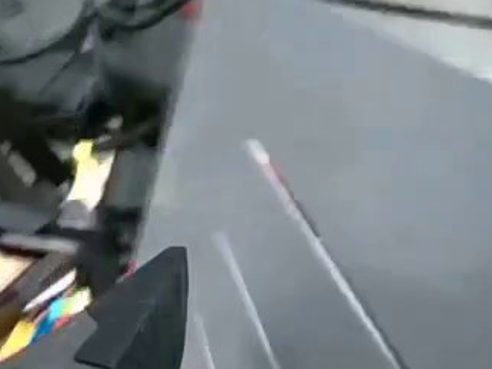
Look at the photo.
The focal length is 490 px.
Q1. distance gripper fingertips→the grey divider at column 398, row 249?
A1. About 3.8 centimetres

